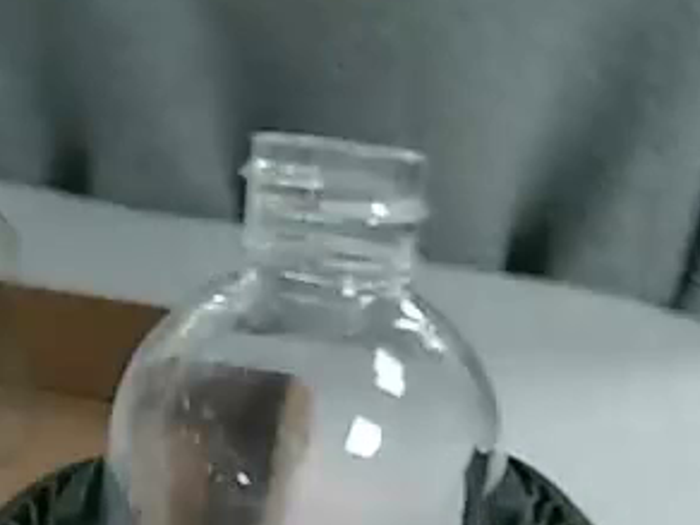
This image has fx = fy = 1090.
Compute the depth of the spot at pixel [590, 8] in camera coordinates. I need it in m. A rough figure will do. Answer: The spot at pixel [590, 8] sits about 0.42 metres away.
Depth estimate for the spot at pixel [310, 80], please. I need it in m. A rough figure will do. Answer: Roughly 0.46 metres from the viewpoint.
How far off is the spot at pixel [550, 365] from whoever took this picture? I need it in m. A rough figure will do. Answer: Its depth is about 0.44 metres.
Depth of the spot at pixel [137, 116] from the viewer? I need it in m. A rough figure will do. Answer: The depth is 0.47 metres.
